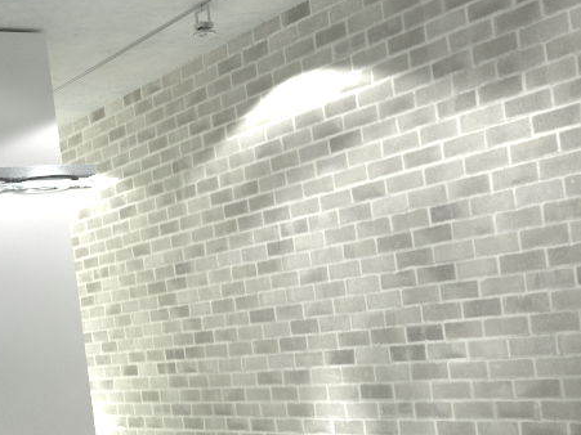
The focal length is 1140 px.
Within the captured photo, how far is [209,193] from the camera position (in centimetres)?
669

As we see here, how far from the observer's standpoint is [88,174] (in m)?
4.38

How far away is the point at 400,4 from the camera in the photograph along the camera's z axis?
5.19m

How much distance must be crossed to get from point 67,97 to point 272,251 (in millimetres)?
2020

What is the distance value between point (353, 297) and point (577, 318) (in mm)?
1437

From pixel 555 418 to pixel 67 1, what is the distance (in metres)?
2.86

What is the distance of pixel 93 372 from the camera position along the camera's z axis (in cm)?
822

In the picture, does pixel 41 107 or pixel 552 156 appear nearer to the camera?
pixel 552 156

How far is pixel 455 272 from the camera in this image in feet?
16.3

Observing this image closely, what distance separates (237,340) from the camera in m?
6.53

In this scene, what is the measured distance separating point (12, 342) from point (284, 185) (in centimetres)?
162

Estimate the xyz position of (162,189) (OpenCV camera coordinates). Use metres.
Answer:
(-0.79, -0.17, 7.16)

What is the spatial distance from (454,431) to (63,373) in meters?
1.90

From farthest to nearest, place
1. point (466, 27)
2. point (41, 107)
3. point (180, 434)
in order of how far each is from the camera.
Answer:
point (180, 434), point (41, 107), point (466, 27)

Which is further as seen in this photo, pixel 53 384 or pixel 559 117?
pixel 53 384

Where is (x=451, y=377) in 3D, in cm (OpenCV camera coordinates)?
(72, 71, 504)

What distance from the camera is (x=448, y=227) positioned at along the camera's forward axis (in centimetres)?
500

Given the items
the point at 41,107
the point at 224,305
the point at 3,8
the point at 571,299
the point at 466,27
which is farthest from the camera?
the point at 224,305

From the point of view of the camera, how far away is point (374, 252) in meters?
5.44

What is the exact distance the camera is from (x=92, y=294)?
8.14 metres

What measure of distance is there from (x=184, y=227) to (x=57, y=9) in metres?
1.90

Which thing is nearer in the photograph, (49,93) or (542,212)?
(542,212)

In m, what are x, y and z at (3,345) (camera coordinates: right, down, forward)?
(-1.35, 0.61, 5.38)
